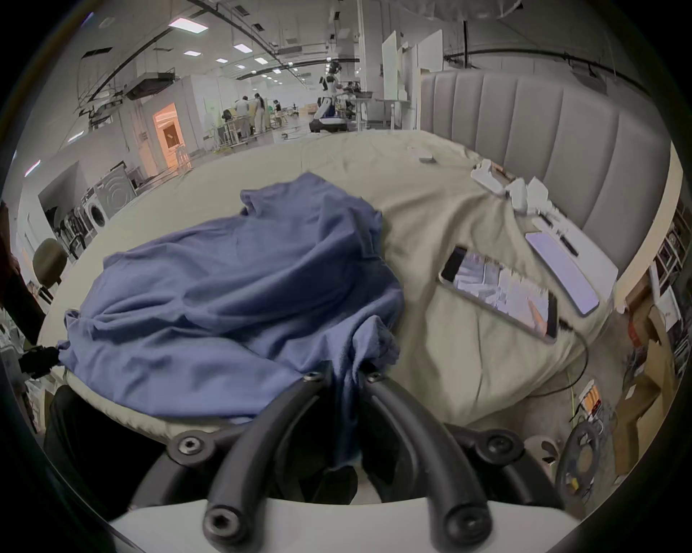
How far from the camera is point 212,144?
185.61 inches

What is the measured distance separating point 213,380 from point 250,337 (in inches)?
1.87

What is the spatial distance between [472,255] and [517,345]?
114mm

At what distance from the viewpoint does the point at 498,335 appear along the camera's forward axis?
0.149 meters

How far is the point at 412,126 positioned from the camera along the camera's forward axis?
2.764 meters

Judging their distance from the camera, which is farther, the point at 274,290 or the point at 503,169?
the point at 503,169

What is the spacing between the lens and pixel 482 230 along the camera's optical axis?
253 mm

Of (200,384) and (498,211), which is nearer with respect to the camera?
(200,384)

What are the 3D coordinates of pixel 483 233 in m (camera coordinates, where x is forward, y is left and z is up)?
(0.250, -0.200, 0.063)

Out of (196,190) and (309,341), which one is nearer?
(309,341)

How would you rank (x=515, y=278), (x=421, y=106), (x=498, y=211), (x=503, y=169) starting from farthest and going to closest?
(x=421, y=106) > (x=503, y=169) > (x=498, y=211) > (x=515, y=278)

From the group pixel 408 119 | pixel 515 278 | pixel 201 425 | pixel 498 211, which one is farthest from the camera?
pixel 408 119

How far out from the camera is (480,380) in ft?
0.412

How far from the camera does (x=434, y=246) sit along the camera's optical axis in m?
0.227

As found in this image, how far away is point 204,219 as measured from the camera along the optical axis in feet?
1.071

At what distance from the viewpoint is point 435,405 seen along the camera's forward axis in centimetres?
11.9

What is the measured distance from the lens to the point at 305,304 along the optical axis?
160mm

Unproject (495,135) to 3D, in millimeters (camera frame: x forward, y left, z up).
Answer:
(428, -475, 449)

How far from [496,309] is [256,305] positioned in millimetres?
218

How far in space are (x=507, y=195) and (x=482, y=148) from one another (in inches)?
13.43

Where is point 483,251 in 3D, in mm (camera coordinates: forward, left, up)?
(225, -178, 33)

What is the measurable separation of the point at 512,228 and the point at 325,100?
410.2 cm

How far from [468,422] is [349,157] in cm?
59.8
